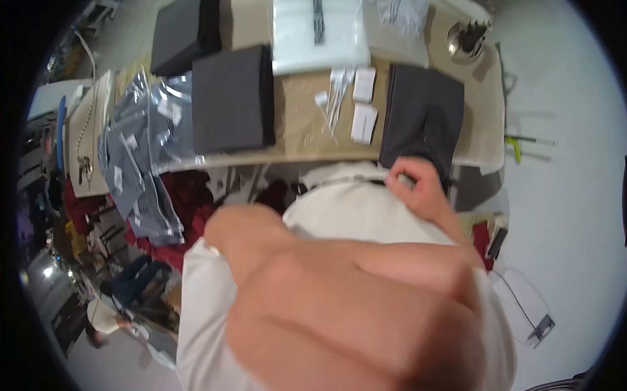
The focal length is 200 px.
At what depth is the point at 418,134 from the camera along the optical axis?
1.612 ft

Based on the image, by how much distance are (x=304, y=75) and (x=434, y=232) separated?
55.7 cm

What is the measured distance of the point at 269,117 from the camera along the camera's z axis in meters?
0.577

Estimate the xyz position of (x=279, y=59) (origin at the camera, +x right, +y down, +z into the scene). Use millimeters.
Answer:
(-113, -427, 527)

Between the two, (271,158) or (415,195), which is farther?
(271,158)

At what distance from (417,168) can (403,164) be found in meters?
0.024

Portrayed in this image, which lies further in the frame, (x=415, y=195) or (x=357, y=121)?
(x=357, y=121)

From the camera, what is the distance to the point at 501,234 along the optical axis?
678mm

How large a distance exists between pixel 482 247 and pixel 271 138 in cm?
106.3

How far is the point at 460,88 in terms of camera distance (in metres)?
0.419

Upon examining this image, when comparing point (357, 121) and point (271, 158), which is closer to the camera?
point (357, 121)

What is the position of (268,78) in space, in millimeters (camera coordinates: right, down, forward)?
(-143, -355, 532)

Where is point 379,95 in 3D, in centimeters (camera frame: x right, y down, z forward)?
(19.9, -31.4, 55.2)

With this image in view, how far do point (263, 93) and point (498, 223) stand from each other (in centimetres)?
111.4

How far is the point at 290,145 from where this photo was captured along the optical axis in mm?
631

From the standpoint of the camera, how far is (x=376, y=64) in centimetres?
52.2

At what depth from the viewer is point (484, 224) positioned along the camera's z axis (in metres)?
0.731

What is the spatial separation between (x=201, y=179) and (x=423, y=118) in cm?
96.7

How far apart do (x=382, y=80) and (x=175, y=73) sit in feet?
2.347

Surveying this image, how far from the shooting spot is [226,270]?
0.387 ft

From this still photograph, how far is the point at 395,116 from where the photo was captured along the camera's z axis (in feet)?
1.618
